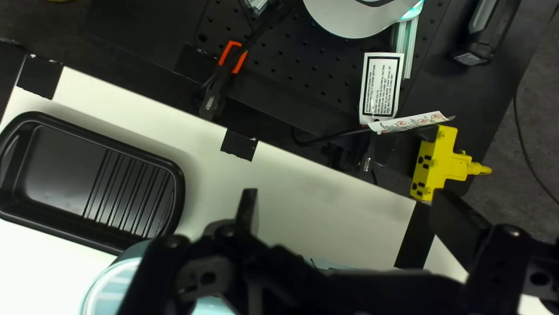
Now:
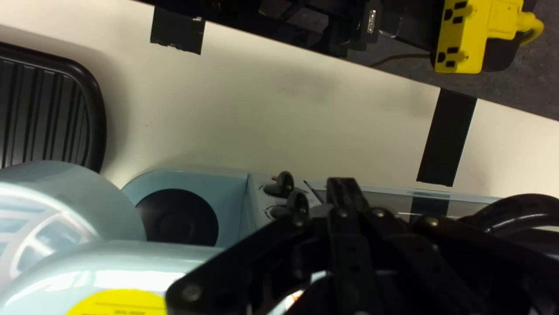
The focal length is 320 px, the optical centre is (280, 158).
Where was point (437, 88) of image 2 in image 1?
[414, 201]
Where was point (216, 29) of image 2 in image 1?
[264, 146]
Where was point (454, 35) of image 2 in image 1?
[423, 175]
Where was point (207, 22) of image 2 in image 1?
[259, 142]
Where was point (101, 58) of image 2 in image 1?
[187, 157]
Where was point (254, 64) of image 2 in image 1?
[286, 172]
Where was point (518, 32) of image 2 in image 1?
[469, 175]
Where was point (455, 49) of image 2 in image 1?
[423, 184]
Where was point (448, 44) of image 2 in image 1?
[419, 179]
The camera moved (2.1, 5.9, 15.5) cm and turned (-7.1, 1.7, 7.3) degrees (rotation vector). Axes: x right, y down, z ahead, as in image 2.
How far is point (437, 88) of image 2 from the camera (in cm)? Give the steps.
In image 1: (414, 201)
Lens distortion: small
Without the rotation = (414, 201) rotated by (7.1, -1.7, -7.3) degrees = (404, 145)
Disparity in y = 145 - 88 = 57 px
Pixels from centre = 145 - 158 = -13 px
Depth = (focal length · move down - pixels from centre · move ahead) / disparity = (320 · 5.9 - (-13) · 15.5) / 57 = (1888 - (-201.5)) / 57 = 2089.5 / 57 = 36.7 cm
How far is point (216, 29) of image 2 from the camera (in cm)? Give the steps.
In image 1: (264, 146)
Lens distortion: small
Without the rotation = (264, 146) rotated by (7.1, -1.7, -7.3) degrees = (250, 109)
Disparity in y = 109 - 29 = 80 px
Pixels from centre = 109 - 158 = -49 px
Depth = (focal length · move down - pixels from centre · move ahead) / disparity = (320 · 5.9 - (-49) · 15.5) / 80 = (1888 - (-759.5)) / 80 = 2647.5 / 80 = 33.1 cm
